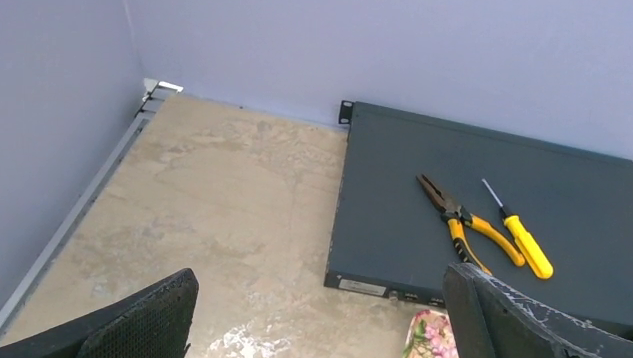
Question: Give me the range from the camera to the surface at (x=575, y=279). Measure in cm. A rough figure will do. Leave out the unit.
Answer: 47

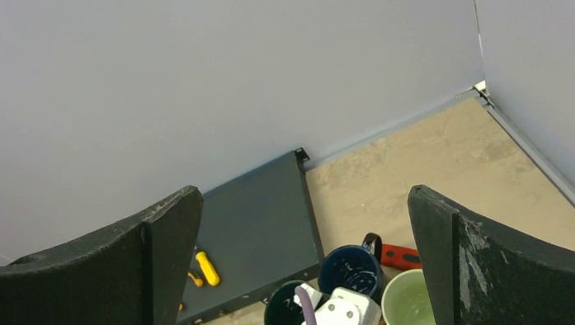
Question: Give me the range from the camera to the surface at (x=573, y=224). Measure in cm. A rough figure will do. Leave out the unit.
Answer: 47

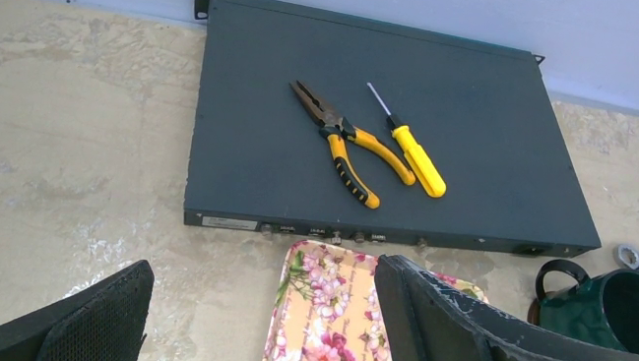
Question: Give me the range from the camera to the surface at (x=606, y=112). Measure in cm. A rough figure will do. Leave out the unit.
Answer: 66

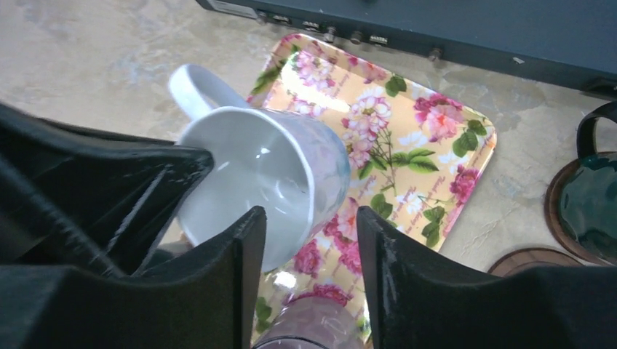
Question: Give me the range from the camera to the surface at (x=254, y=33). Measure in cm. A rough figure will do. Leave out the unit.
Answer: 32

